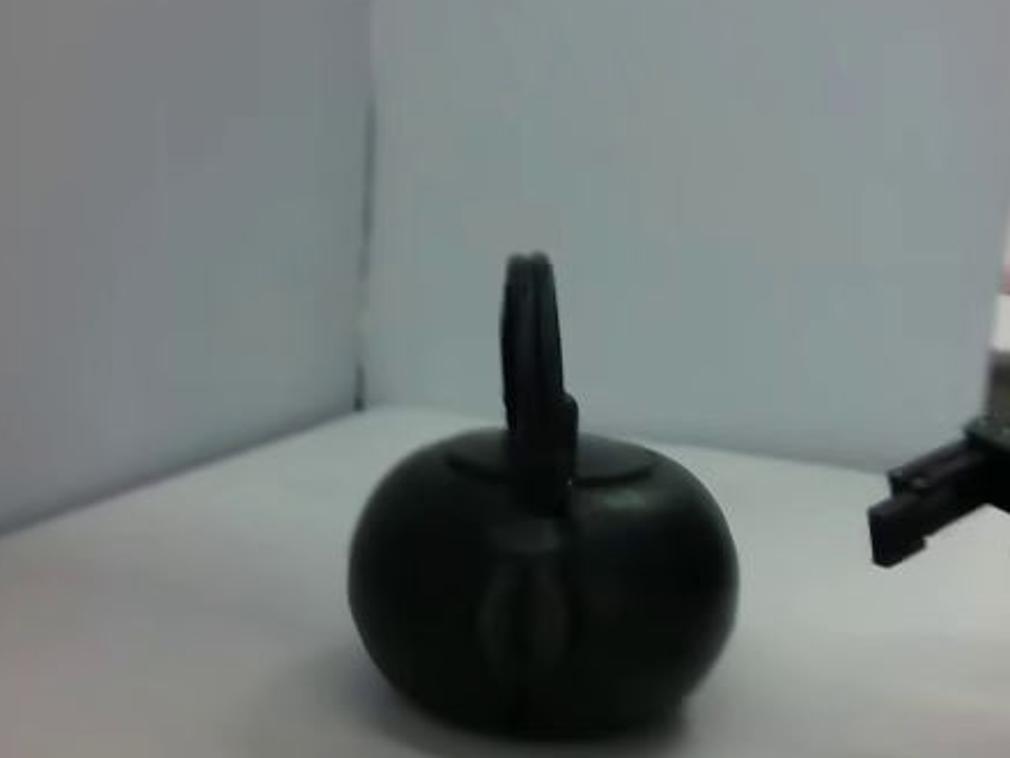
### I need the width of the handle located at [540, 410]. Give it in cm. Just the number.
2.0

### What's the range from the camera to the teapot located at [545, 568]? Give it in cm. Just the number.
42.3

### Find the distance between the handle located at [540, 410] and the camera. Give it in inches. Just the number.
17.0

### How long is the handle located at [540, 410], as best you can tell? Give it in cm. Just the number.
8.2

